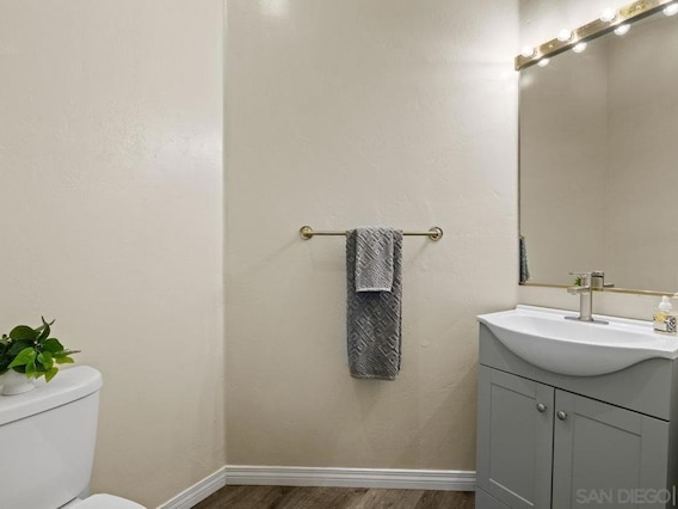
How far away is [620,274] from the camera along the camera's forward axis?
141cm

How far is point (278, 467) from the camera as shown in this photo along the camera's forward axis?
69.5 inches

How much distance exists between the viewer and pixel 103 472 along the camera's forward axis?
4.23ft

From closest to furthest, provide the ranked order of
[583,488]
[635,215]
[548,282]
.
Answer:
1. [583,488]
2. [635,215]
3. [548,282]

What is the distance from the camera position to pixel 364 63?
174 centimetres

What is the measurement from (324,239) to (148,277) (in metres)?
0.77

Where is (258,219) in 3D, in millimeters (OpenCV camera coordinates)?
(-397, -173, 1774)

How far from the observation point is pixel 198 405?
1.65 m

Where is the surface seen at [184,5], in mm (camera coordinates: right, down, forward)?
(-682, -1097, 1589)

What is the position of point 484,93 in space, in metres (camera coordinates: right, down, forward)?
(0.68, -0.76, 1.70)

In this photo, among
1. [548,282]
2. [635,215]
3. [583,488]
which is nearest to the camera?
[583,488]

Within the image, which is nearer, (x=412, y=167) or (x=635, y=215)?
(x=635, y=215)

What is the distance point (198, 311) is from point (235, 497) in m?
0.88

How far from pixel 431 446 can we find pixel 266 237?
4.21 ft

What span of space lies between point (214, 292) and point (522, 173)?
5.11 feet

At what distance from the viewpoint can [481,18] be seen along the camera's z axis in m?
1.70

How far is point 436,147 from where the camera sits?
1715 mm

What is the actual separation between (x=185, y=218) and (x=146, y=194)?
0.65 ft

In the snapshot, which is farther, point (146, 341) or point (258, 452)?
point (258, 452)

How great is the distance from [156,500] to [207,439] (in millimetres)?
289

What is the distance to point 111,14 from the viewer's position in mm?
1321

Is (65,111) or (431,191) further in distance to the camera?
(431,191)

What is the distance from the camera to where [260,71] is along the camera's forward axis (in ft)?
5.79
